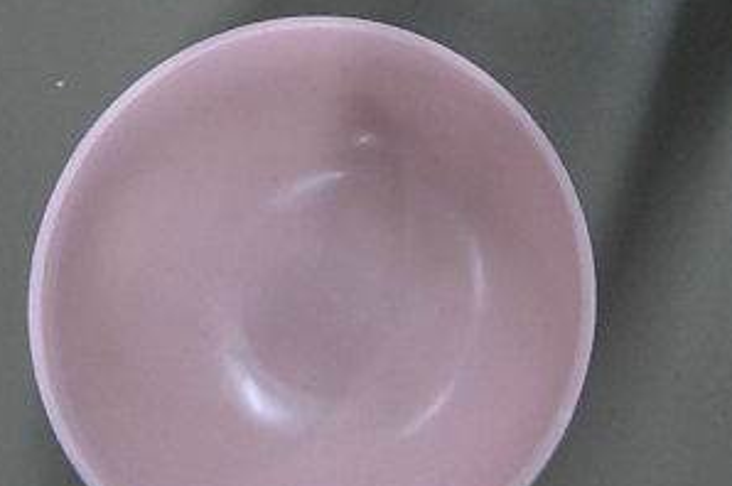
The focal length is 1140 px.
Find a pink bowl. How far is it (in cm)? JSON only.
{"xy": [315, 288], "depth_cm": 33.0}
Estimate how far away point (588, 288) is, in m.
0.278
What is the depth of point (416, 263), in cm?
33.1
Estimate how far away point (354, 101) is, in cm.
31.9
